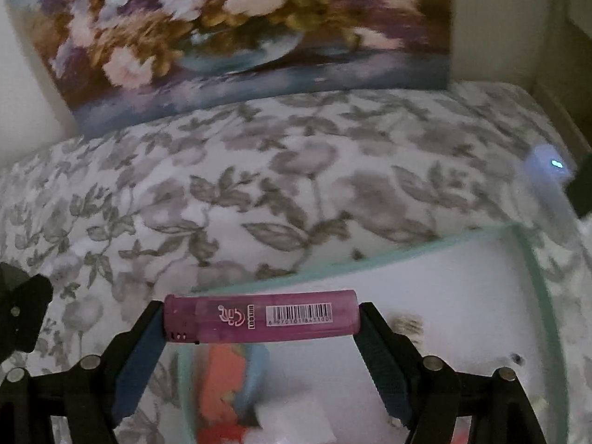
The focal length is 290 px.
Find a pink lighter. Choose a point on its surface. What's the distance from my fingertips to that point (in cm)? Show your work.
Where the fingertips would meet: pixel (260, 305), depth ≈ 12.9 cm
Pink lighter: pixel (260, 316), depth ≈ 10.7 cm
Ahead = object depth - fingertip depth = 10.7 - 12.9 = -2.2 cm
Right of the fingertips ≈ 0.0 cm
Down from the fingertips ≈ -0.2 cm
Distance = √(ahead² + right² + down²) = √((-2.2)² + 0.0² + (-0.2)²) = 2.2 cm
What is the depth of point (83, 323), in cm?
25.2
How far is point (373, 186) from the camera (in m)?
0.251
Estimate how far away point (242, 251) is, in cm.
24.9
